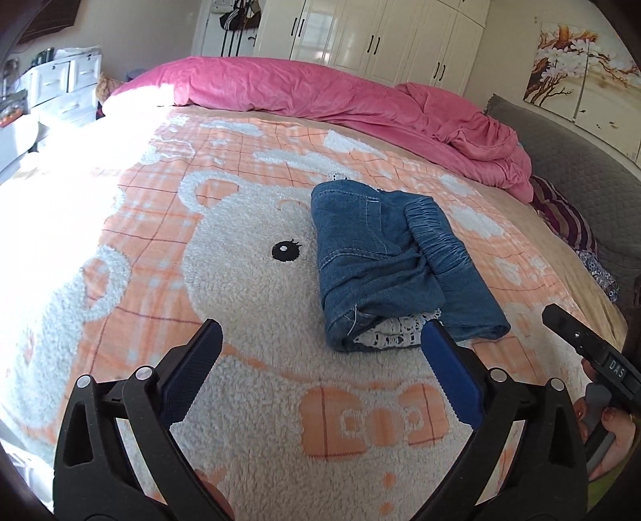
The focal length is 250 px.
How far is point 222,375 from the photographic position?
0.13 meters

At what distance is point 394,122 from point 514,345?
73.1 cm

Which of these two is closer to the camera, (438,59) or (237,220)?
(237,220)

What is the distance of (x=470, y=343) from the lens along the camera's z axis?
18.6 centimetres

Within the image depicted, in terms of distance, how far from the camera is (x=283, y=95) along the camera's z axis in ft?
2.10

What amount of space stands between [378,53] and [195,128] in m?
2.44

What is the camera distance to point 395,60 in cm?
187.3

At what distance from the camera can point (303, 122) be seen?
2.103 feet

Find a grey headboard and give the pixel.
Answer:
(577, 160)

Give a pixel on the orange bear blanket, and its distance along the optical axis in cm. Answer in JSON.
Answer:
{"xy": [248, 289], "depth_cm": 18.0}

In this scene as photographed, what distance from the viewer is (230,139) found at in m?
0.40

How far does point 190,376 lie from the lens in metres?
0.07

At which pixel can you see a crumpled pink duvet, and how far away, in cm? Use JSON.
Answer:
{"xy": [341, 96], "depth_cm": 66.9}

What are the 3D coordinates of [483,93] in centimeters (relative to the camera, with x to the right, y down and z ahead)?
(176.0, -173.8, 178.0)

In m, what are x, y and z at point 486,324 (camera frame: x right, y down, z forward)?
(0.147, 0.061, 0.176)

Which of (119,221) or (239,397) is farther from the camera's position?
(119,221)

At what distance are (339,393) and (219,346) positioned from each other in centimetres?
7.9

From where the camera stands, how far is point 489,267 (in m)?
0.30

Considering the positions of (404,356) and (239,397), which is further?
(404,356)

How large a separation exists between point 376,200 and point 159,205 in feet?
0.75
